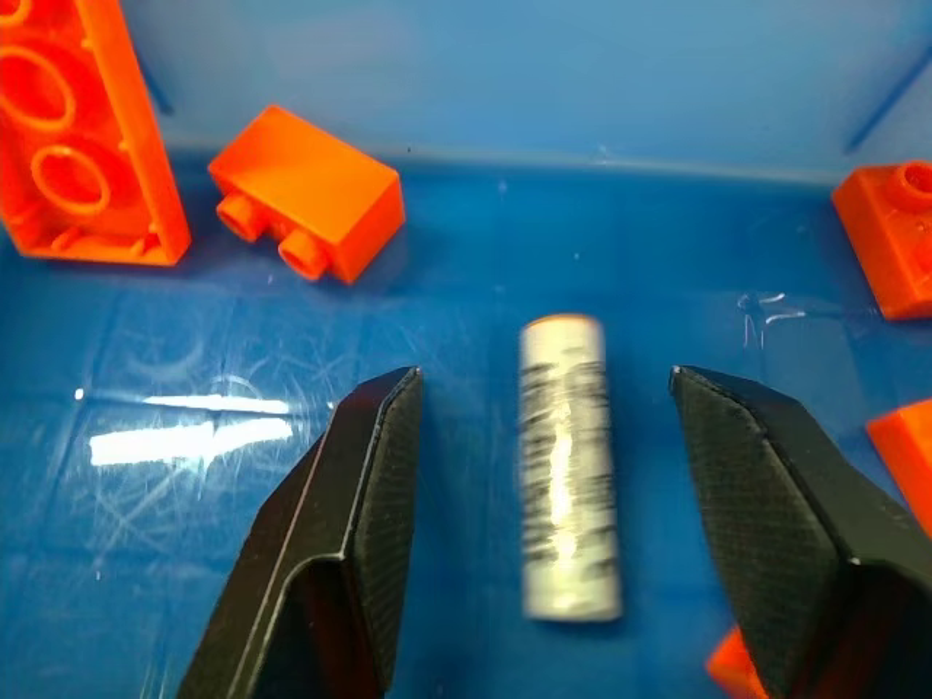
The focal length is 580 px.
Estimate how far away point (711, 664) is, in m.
0.090
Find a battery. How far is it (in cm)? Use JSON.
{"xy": [568, 474], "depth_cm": 9.3}
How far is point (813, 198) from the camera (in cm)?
12.9
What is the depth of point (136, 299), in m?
0.116
